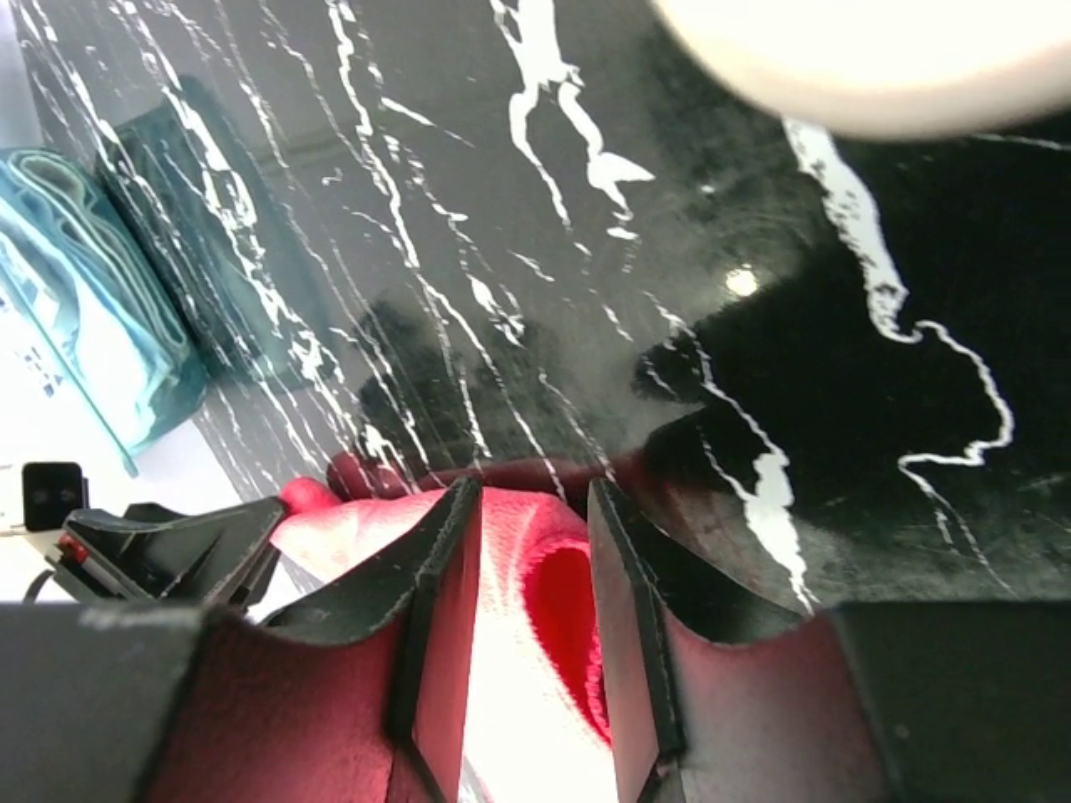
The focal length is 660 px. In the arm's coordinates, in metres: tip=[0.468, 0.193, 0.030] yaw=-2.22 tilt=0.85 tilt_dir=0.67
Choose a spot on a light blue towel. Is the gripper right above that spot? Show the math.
Light blue towel: pixel (76, 275)
Where the gripper would land: (594, 453)
Offset right in the picture: about -0.418 m
Offset up in the picture: about -0.090 m (measured parallel to the ground, though from here the point appears above the landing spot)
Picture right, in the arm's axes = (cos(yaw), sin(yaw)) = (cos(-2.22), sin(-2.22)) = (-0.605, -0.797)
Picture up, in the arm's axes = (-sin(yaw), cos(yaw)) = (0.797, -0.605)
Move = offset right * picture right + offset up * picture up = -0.418 * (-0.605, -0.797) + (-0.090) * (0.797, -0.605) = (0.181, 0.388) m
New position = tip + move = (0.468, 0.193) + (0.181, 0.388) = (0.649, 0.581) m
Distance to move = sqrt(0.181^2 + 0.388^2) = 0.428 m
Lined up (within 0.02 m)? 0.428 >= 0.02, so no
